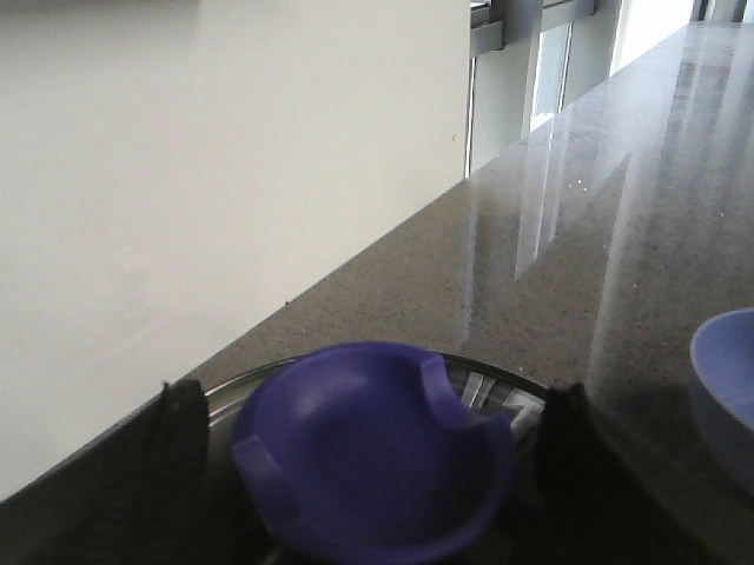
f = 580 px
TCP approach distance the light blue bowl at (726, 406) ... 15 centimetres
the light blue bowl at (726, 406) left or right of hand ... right
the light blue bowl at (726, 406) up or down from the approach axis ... down
